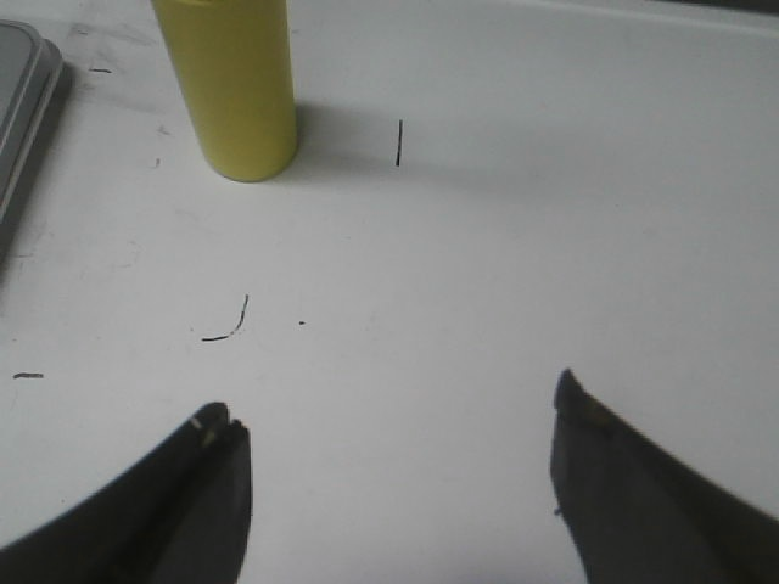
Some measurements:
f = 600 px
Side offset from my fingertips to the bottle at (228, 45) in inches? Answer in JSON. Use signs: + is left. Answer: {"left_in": 3.1}
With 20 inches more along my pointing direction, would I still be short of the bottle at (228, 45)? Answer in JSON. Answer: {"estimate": false}
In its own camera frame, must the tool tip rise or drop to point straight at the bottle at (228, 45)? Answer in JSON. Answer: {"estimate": "up"}
